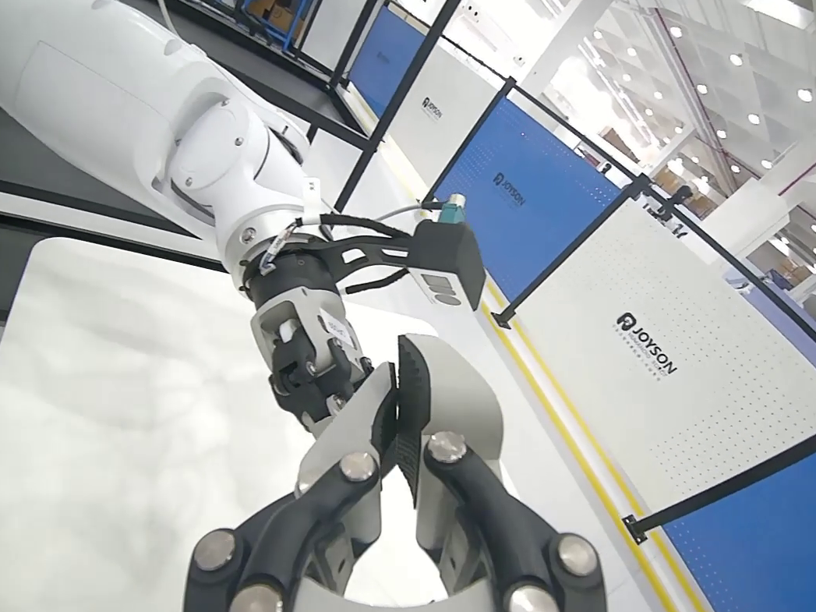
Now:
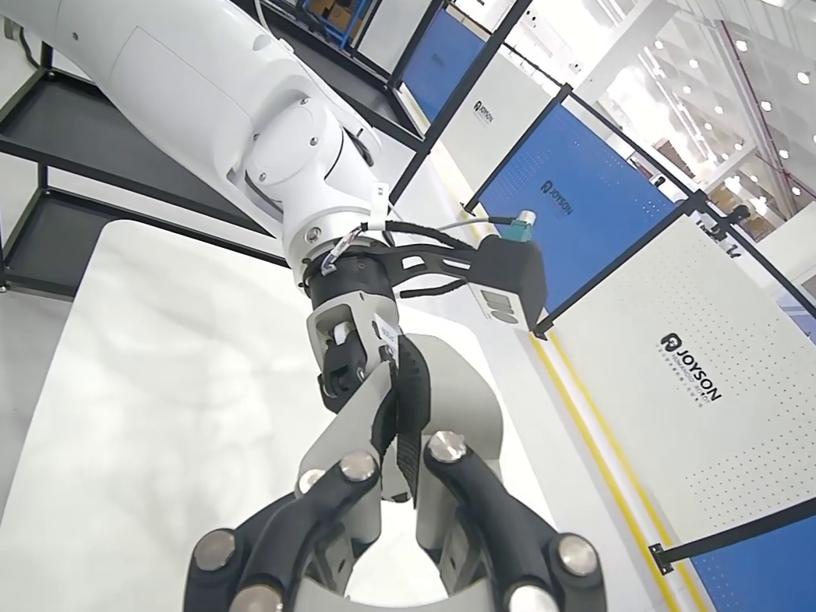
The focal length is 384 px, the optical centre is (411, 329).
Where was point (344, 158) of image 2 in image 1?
[272, 157]
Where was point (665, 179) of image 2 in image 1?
[611, 166]
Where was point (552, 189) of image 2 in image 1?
[504, 180]
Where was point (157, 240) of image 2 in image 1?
[86, 257]
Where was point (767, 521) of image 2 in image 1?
[729, 483]
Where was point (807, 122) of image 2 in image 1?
[742, 102]
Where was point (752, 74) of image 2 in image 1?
[687, 59]
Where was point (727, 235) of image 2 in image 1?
[672, 216]
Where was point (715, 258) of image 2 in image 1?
[661, 238]
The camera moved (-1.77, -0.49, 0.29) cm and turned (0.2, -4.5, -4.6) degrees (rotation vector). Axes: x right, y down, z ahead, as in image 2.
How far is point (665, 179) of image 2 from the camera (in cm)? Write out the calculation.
Match in image 1: (611, 166)
Lens distortion: too large to triangulate
Depth by eye ~ 166.4 cm
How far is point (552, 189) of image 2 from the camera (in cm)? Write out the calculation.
Match in image 1: (504, 180)
Lens distortion: small
Corrected for the turn = (504, 180) rotated by (-0.2, 4.5, 4.6) degrees = (548, 187)
Parallax in x = 548 - 552 = -4 px, too small to triangulate
Depth by eye ~ 187.7 cm
